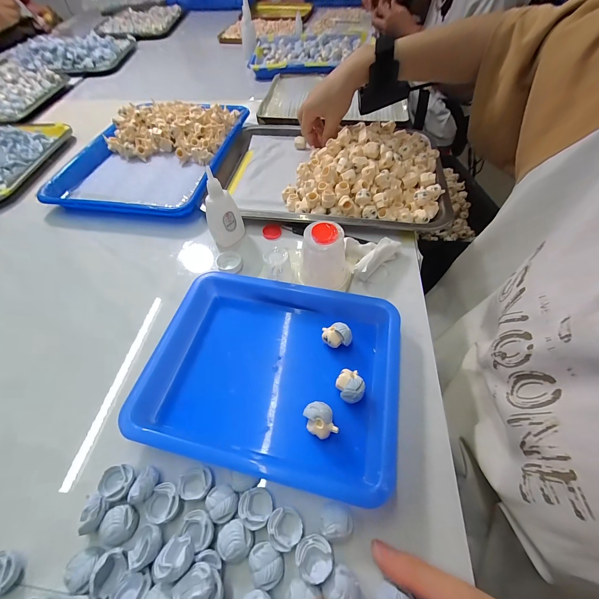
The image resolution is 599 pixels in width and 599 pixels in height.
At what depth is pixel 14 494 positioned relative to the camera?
21.1 cm

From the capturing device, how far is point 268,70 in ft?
2.193

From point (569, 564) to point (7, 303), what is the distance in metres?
0.559

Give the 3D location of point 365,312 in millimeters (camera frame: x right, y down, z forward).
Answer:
(67, 13, 277)

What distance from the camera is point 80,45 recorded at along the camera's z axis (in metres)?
0.720

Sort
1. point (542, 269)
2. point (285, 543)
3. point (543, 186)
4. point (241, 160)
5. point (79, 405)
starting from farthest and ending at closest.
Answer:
point (241, 160)
point (543, 186)
point (79, 405)
point (542, 269)
point (285, 543)

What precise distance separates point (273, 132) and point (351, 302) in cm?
40.5

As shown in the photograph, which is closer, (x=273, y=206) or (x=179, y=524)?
(x=179, y=524)

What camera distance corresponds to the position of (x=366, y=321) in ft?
0.909

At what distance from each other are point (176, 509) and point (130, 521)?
3.4 centimetres

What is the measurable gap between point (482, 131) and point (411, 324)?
287mm

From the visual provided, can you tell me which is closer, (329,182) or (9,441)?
(9,441)

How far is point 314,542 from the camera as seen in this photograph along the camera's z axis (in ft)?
0.598

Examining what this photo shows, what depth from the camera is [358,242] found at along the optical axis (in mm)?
337

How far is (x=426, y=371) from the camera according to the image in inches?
10.46

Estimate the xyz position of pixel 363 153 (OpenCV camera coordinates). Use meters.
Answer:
(0.087, -0.199, 0.377)

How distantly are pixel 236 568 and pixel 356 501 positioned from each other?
0.096m

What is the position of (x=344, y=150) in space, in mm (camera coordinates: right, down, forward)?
(63, -211, 391)

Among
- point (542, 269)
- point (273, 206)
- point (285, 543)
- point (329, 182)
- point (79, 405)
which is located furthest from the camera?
point (273, 206)

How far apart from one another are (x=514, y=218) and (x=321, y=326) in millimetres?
252

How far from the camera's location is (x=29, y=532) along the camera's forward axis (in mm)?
196

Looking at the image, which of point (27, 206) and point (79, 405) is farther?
point (27, 206)

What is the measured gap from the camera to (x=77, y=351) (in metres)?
0.280
